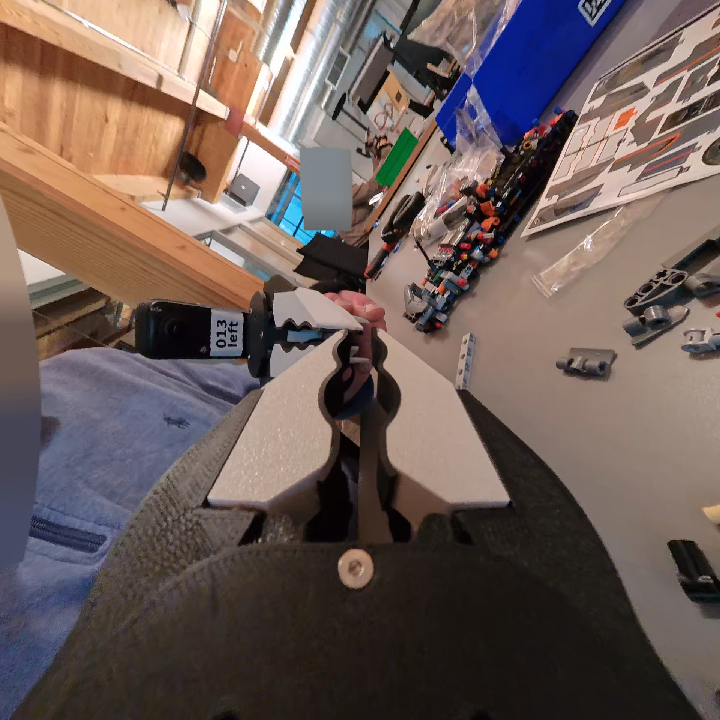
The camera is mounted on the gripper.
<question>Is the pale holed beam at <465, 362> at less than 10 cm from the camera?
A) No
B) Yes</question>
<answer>A) No</answer>
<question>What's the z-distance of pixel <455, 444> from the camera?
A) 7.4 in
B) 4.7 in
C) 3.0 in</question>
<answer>C) 3.0 in</answer>
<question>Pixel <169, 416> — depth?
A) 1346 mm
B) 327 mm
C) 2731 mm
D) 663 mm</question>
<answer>B) 327 mm</answer>
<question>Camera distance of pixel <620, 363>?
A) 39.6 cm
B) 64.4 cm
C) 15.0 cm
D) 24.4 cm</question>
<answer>C) 15.0 cm</answer>
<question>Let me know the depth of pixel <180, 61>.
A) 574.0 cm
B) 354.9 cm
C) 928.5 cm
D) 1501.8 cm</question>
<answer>B) 354.9 cm</answer>
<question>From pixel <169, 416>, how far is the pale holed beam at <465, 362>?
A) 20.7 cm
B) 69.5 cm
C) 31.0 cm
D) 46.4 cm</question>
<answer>C) 31.0 cm</answer>
